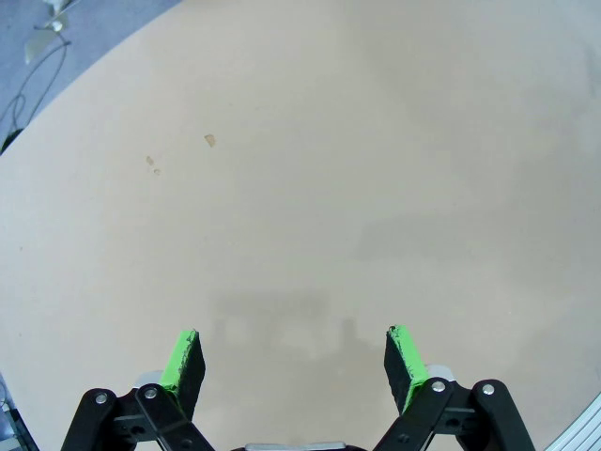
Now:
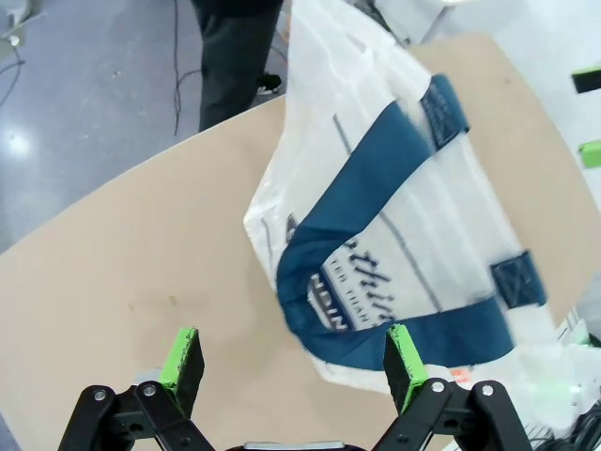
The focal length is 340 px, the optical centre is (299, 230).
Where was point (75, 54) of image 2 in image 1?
[121, 20]
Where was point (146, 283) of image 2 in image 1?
[171, 125]
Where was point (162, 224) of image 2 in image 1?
[197, 53]
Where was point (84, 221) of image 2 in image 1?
[100, 77]
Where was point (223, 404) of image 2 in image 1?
[286, 300]
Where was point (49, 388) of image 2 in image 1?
[39, 300]
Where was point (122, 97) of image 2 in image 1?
hidden
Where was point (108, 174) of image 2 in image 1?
hidden
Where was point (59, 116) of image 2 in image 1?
hidden
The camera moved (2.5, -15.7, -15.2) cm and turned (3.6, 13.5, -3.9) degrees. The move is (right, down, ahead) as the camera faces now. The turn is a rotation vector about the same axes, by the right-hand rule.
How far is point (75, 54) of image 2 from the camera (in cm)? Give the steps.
Match in image 1: (121, 20)
Lens distortion: too large to triangulate
Depth by eye ≈ 130.5 cm
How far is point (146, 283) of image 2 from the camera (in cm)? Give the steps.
Match in image 1: (171, 125)
Lens distortion: too large to triangulate
Depth by eye ≈ 40.8 cm
